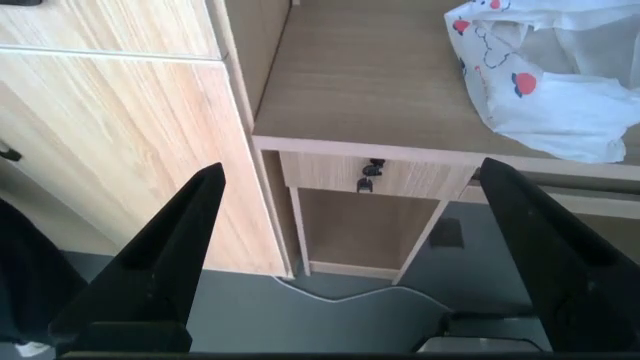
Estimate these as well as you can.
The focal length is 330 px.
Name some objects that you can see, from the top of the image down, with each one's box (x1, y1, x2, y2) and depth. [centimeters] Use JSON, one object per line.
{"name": "white plastic bag", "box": [445, 0, 640, 163], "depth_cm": 36.1}
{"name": "wooden drawer", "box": [0, 0, 222, 59], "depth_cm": 32.9}
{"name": "wooden cabinet", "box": [0, 0, 298, 277], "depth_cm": 43.9}
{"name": "wooden drawer", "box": [281, 152, 476, 200], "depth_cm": 53.0}

